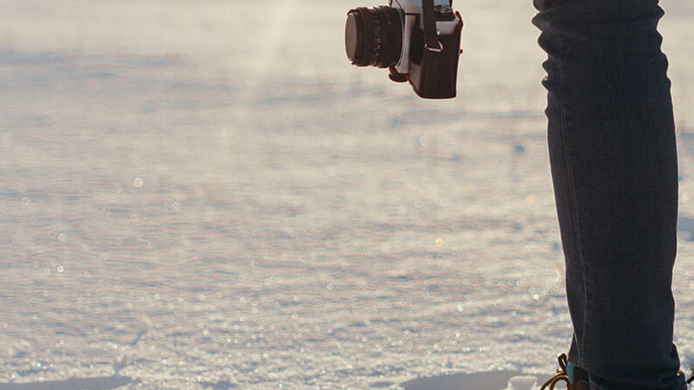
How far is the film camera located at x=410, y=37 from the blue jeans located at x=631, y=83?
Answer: 0.28 m.
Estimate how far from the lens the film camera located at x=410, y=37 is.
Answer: 1.84 m.
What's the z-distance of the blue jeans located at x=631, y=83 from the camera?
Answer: 1.68 m.
